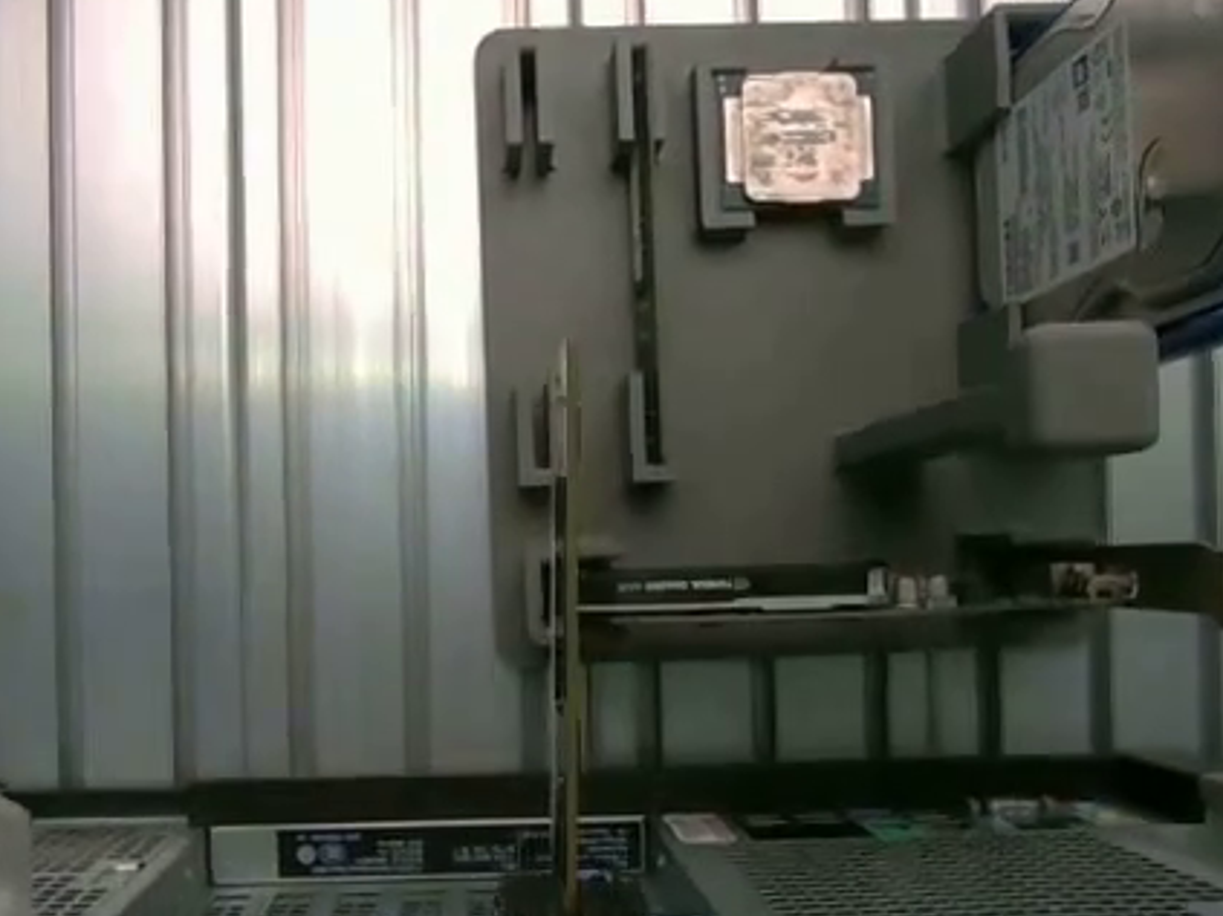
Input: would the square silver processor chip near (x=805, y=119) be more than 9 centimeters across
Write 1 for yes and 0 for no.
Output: 0
